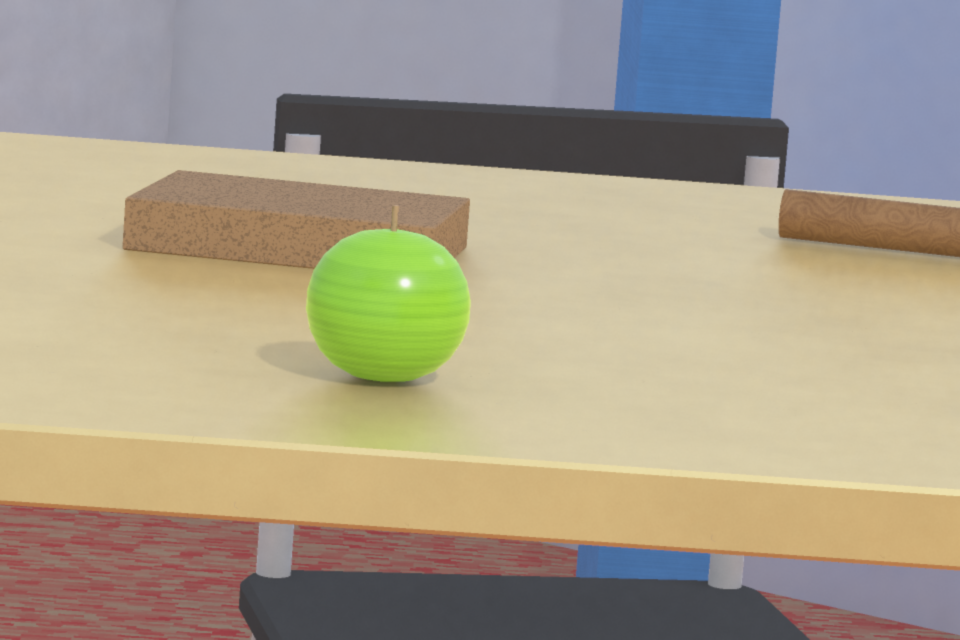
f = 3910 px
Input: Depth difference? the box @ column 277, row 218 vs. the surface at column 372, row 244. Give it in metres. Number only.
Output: 0.28
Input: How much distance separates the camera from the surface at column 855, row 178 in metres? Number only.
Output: 5.07
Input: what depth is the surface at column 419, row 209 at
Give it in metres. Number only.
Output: 1.83
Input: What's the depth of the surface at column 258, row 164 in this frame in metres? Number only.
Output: 2.13
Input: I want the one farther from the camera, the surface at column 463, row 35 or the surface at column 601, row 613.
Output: surface at column 463, row 35
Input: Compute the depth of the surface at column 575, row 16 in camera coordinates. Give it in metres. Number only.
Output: 5.28
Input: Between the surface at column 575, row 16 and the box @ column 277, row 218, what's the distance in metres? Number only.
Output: 3.51
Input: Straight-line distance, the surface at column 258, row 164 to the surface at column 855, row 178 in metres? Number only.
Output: 3.01
